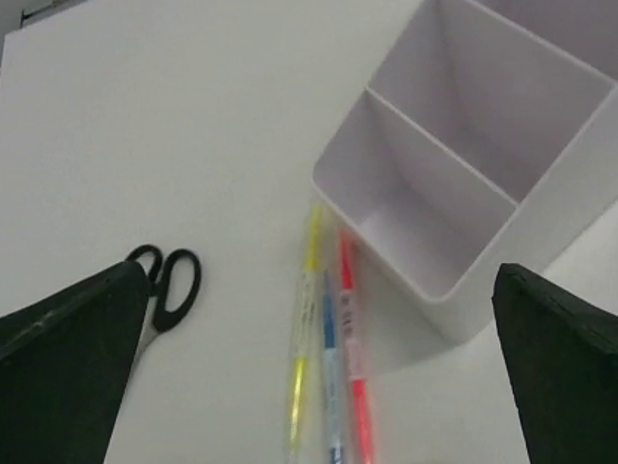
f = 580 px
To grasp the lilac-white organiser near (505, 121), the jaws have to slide right.
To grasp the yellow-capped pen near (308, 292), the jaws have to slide left.
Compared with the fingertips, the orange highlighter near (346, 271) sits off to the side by 1 centimetre right.
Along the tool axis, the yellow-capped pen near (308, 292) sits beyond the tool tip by 9 centimetres.
